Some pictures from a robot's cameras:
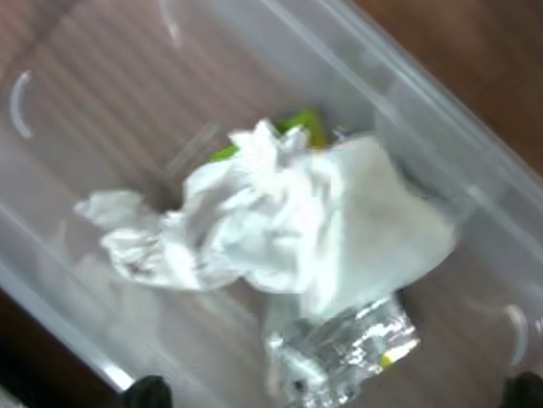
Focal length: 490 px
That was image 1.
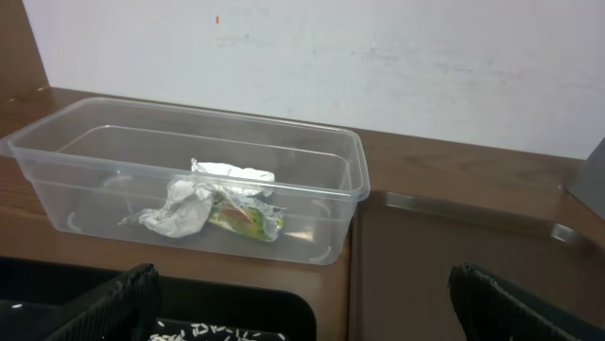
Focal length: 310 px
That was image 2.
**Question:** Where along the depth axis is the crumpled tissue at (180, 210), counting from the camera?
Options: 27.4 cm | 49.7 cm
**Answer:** 27.4 cm

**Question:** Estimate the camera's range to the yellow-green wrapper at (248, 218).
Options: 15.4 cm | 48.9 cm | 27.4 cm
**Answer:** 27.4 cm

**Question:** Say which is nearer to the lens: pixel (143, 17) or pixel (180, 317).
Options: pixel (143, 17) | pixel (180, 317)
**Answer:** pixel (180, 317)

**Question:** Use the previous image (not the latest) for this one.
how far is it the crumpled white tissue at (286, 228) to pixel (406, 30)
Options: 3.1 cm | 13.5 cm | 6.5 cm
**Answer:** 13.5 cm

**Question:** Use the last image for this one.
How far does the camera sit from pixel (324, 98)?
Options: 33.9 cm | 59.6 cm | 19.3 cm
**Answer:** 59.6 cm

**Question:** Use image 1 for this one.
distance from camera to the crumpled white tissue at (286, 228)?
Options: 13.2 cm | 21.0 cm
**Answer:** 21.0 cm

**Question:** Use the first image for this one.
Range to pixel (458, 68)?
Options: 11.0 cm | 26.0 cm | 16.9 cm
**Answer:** 26.0 cm

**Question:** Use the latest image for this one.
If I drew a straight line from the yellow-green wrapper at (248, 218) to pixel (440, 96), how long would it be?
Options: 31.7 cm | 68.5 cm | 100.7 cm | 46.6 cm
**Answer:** 46.6 cm

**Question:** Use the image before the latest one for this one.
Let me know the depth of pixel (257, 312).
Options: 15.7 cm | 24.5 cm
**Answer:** 24.5 cm

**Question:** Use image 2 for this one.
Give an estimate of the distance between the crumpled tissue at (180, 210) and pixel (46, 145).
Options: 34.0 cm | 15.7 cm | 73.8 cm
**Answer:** 15.7 cm

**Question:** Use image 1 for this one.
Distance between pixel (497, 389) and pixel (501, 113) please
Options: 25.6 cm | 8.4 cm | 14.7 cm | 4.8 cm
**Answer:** 14.7 cm

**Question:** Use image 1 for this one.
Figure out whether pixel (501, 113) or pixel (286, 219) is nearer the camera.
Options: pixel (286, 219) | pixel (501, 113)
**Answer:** pixel (286, 219)

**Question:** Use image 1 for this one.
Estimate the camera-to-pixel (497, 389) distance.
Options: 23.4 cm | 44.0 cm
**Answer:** 23.4 cm

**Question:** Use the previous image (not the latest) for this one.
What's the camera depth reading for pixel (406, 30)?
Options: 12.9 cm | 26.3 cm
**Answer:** 26.3 cm

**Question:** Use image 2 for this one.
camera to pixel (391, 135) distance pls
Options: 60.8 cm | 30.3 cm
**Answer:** 60.8 cm

